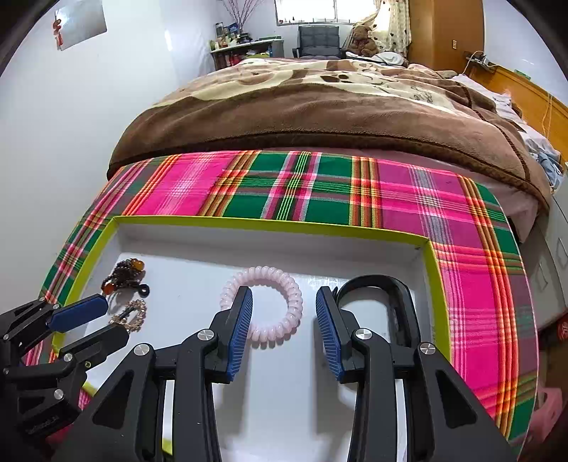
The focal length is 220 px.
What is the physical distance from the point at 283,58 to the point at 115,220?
1832 millimetres

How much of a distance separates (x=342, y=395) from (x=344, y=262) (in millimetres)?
89

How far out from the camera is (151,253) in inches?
7.05

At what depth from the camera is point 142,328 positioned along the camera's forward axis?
0.440ft

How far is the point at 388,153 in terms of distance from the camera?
444mm

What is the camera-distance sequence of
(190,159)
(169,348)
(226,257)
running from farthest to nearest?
(190,159)
(226,257)
(169,348)

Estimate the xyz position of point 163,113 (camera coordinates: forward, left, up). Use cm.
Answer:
(56.6, 39.9, 41.9)

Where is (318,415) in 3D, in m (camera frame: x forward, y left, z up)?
(0.093, -0.021, -0.101)

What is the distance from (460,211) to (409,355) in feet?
0.615

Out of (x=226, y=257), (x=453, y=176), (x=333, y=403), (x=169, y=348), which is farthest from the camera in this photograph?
(x=453, y=176)

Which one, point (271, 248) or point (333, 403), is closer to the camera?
point (333, 403)

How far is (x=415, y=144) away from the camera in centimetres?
42.3

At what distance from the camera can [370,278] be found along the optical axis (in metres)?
0.129

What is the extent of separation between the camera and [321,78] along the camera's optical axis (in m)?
0.662

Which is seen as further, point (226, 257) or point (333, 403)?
point (226, 257)

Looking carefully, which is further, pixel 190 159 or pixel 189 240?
pixel 190 159

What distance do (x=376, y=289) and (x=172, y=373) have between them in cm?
13.0

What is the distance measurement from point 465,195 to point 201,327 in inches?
11.58

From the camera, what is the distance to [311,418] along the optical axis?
9.3 centimetres

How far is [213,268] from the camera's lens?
162 millimetres

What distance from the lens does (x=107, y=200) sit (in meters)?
0.248

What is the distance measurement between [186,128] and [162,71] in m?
1.491

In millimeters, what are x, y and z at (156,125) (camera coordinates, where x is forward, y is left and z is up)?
(556, 409, 368)
